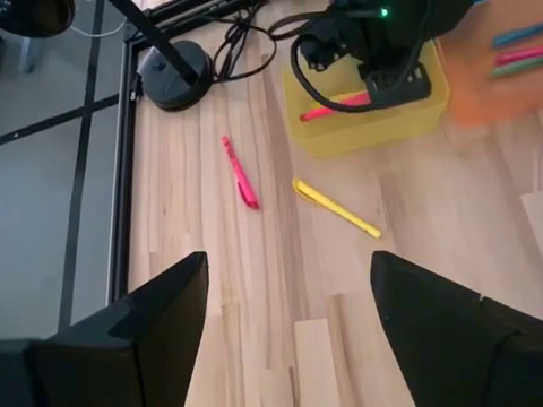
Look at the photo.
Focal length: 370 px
Prompt: What's the z-distance of the yellow marker located at 306,191 from the camera? No need to be exact.
Response: 19 inches.

Prompt: How far to the left or right of where the gripper is pointing is the yellow marker located at 306,191? No need to be exact.
Response: Right: 2 inches.

